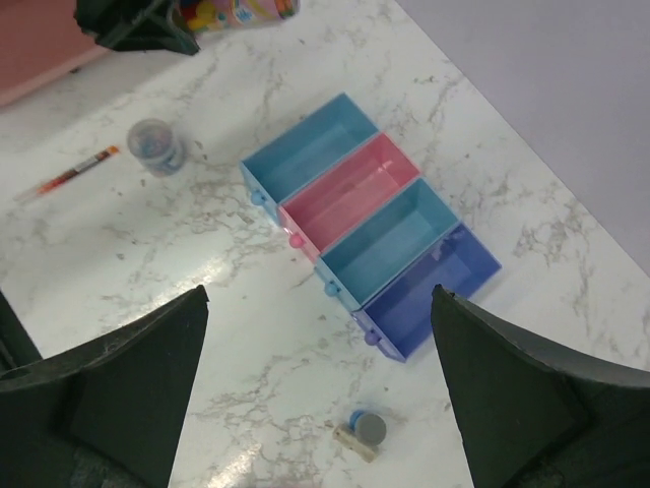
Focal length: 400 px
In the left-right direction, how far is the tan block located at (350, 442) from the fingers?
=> 3.5 centimetres to the right or so.
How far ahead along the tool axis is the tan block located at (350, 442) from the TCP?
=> Roughly 4.4 centimetres.
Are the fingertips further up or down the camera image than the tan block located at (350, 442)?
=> In the camera image, the fingertips appear further up.
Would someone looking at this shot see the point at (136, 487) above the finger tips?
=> No.
